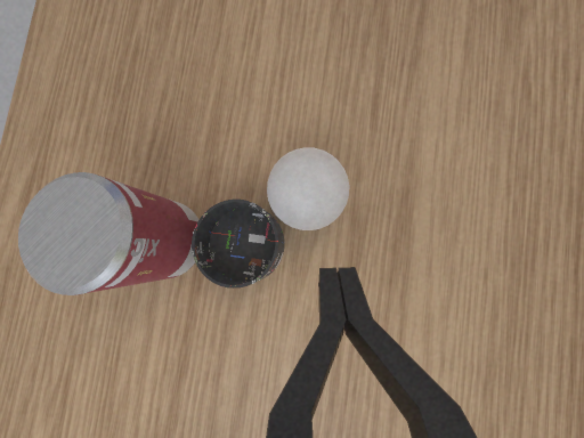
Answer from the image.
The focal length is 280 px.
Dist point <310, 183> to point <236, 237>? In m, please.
0.097
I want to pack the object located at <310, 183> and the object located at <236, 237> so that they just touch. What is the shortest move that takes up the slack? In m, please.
0.004
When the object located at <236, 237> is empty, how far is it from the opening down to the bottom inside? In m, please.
0.031
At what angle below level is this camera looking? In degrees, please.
81
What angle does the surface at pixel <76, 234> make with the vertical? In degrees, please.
90
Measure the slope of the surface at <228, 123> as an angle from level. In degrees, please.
0
